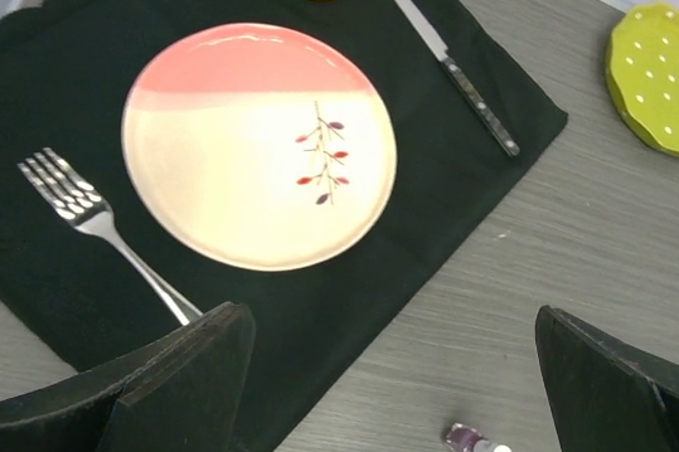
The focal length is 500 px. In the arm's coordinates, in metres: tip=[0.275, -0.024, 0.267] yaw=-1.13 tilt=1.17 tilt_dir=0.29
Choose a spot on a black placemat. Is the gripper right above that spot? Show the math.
Black placemat: pixel (504, 113)
Spot straight below the gripper: (291, 358)
Error right in the picture ~ 0.191 m
Error up in the picture ~ 0.235 m
Picture right, in the arm's axes = (cos(yaw), sin(yaw)) = (cos(-1.13), sin(-1.13)) = (0.427, -0.904)
Picture up, in the arm's axes = (-sin(yaw), cos(yaw)) = (0.904, 0.427)
Move = error right * picture right + error up * picture up = 0.191 * (0.427, -0.904) + 0.235 * (0.904, 0.427) = (0.294, -0.072) m
Goal = tip + move = (0.275, -0.024) + (0.294, -0.072) = (0.569, -0.096) m
Distance to move = sqrt(0.294**2 + (-0.072)**2) = 0.303 m
Lined up (within 0.02 m)? 0.303 >= 0.02, so no
